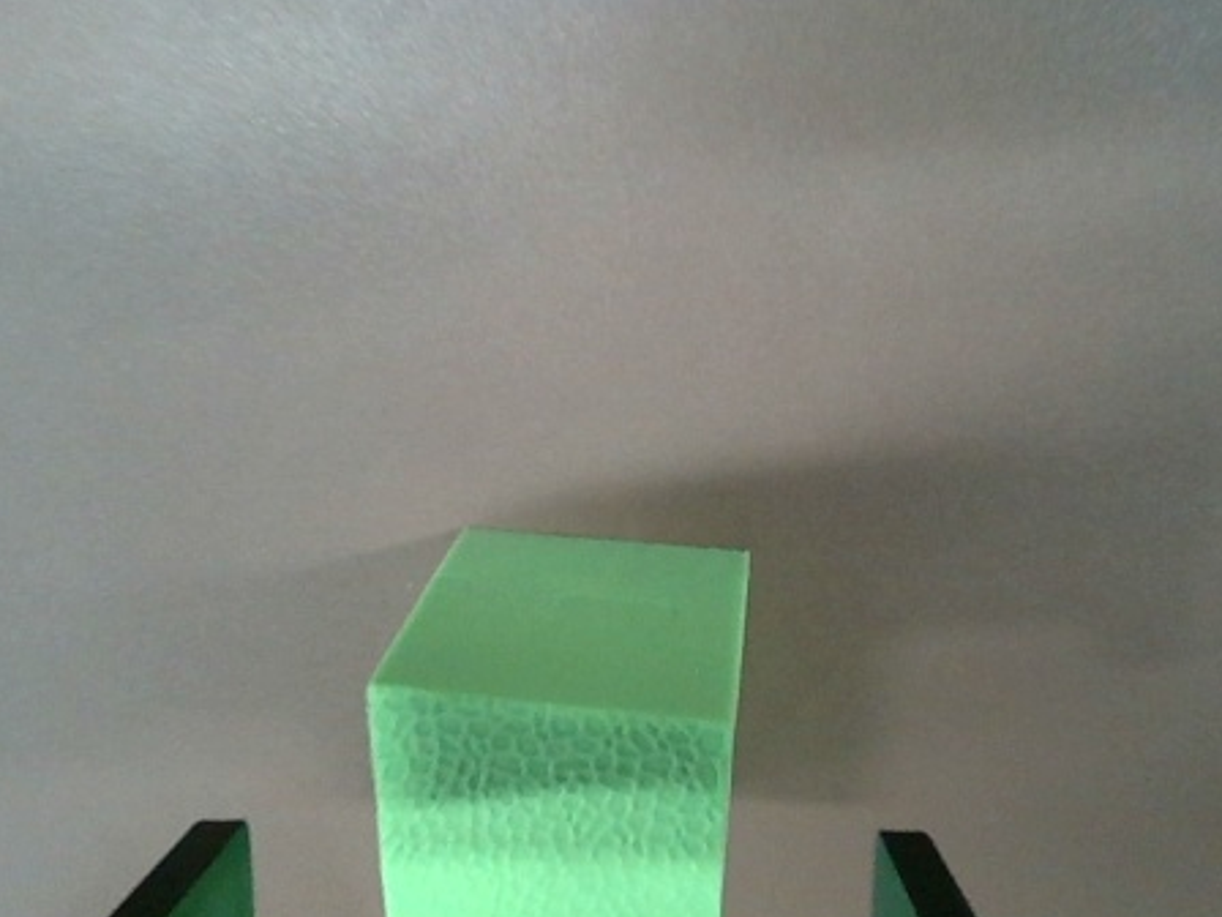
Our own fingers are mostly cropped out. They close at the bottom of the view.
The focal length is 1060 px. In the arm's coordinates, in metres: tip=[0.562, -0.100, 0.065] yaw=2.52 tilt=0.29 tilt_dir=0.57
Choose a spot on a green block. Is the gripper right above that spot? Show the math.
Green block: at (552, 697)
Spot straight below the gripper: (573, 843)
Error right in the image ≈ -0.003 m
Error up in the image ≈ 0.026 m
Image right, in the arm's axes = (cos(yaw), sin(yaw)) = (cos(2.52), sin(2.52)) = (-0.813, 0.582)
Image up, in the arm's axes = (-sin(yaw), cos(yaw)) = (-0.582, -0.813)
Move = error right × image right + error up × image up = -0.003 × (-0.813, 0.582) + 0.026 × (-0.582, -0.813) = (-0.013, -0.023) m
New position = tip + move = (0.562, -0.100) + (-0.013, -0.023) = (0.549, -0.123) m
Distance to move = √((-0.013)² + (-0.023)²) = 0.026 m
Lined up (within 0.02 m)? 0.026 ≥ 0.02, so no
